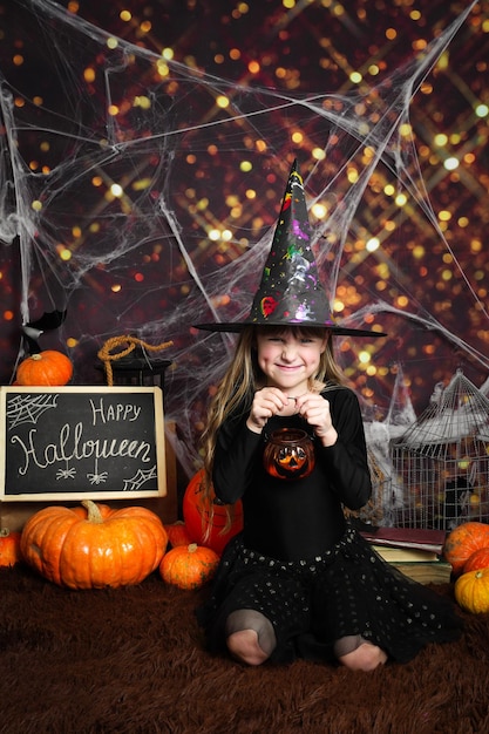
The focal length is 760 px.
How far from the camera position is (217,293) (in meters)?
3.10

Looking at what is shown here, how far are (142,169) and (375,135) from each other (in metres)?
0.95

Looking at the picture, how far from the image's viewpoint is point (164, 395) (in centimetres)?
309

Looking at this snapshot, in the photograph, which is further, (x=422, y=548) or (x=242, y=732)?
(x=422, y=548)

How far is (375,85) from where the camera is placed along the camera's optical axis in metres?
3.05

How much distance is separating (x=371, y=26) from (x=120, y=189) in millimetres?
1206

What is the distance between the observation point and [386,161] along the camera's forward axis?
307cm

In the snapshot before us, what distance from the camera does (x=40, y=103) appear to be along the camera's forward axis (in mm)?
3039

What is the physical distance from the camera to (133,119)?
305 centimetres

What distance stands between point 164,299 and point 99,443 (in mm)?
689

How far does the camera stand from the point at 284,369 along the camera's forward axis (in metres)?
2.06

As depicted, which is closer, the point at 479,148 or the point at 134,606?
the point at 134,606

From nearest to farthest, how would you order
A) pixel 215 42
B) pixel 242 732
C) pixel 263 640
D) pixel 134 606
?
pixel 242 732 < pixel 263 640 < pixel 134 606 < pixel 215 42

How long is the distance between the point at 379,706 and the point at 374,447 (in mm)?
1549

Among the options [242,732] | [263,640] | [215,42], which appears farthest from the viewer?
[215,42]

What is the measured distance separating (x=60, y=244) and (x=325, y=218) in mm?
1078

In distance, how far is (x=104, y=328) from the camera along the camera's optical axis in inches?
121

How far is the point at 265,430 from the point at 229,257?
114 cm

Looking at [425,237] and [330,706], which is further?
[425,237]

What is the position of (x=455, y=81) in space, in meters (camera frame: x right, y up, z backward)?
(0.85, 1.15, -3.07)

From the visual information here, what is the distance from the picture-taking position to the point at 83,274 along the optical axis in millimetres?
3078

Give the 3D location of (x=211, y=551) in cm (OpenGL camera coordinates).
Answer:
(-11, -60, -246)

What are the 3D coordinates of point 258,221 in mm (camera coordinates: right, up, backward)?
(57, 595, -3090)
